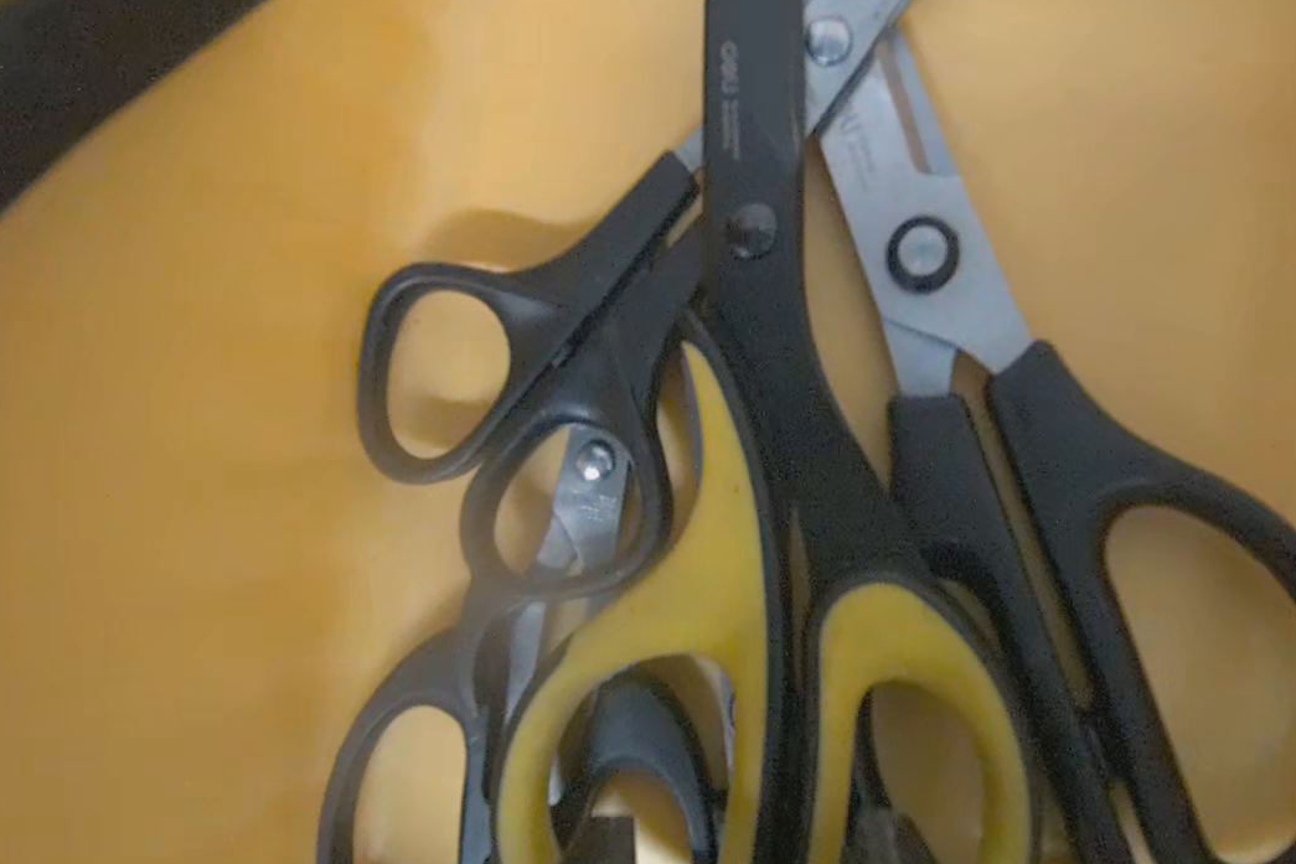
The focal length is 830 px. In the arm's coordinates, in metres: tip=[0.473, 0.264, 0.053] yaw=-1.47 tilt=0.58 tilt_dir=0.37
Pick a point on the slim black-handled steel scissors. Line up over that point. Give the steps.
Slim black-handled steel scissors: at (600, 389)
Spot straight below the gripper: (753, 833)
Offset right in the picture: about -0.025 m
Offset up in the picture: about 0.050 m
Picture right, in the arm's axes = (cos(yaw), sin(yaw)) = (cos(-1.47), sin(-1.47)) = (0.101, -0.995)
Picture up, in the arm's axes = (-sin(yaw), cos(yaw)) = (0.995, 0.101)
Move = offset right * picture right + offset up * picture up = -0.025 * (0.101, -0.995) + 0.050 * (0.995, 0.101) = (0.047, 0.030) m
Target = tip + move = (0.473, 0.264) + (0.047, 0.030) = (0.520, 0.294) m
Length of the move = sqrt(0.047^2 + 0.030^2) = 0.056 m
Lined up already (within 0.02 m)? 0.056 >= 0.02, so no
